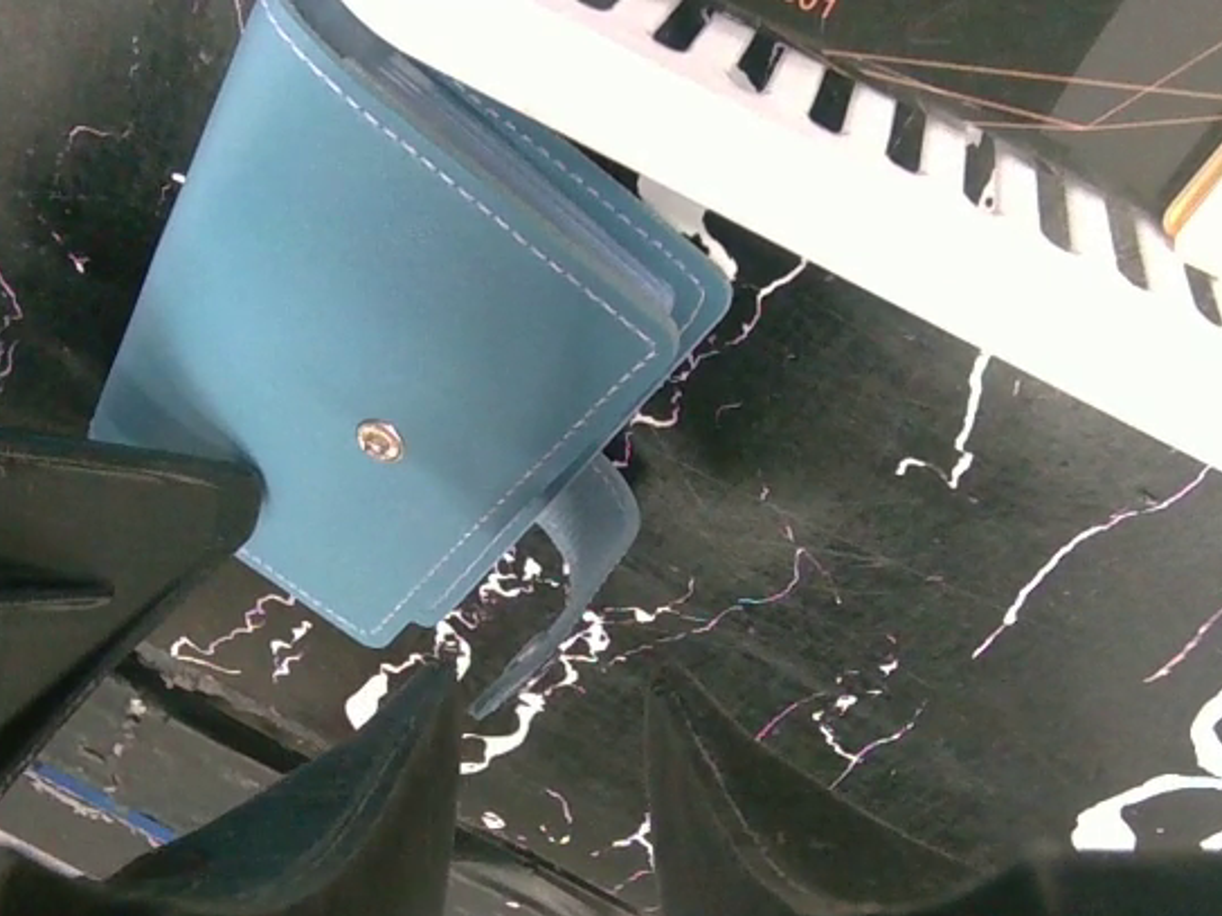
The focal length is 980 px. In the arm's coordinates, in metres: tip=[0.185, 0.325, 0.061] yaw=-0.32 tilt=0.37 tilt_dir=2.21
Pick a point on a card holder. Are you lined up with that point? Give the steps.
Card holder: pixel (424, 309)
Where the gripper would land: (612, 531)
Error right in the image ≈ -0.025 m
Error up in the image ≈ 0.049 m
Image right, in the arm's axes = (cos(yaw), sin(yaw)) = (cos(-0.32), sin(-0.32)) = (0.949, -0.315)
Image up, in the arm's axes = (-sin(yaw), cos(yaw)) = (0.315, 0.949)
Move = error right × image right + error up × image up = -0.025 × (0.949, -0.315) + 0.049 × (0.315, 0.949) = (-0.008, 0.054) m
Goal = tip + move = (0.185, 0.325) + (-0.008, 0.054) = (0.177, 0.379) m
Length of the move = √((-0.008)² + 0.054²) = 0.055 m
Lined up (within 0.02 m)? 0.055 ≥ 0.02, so no
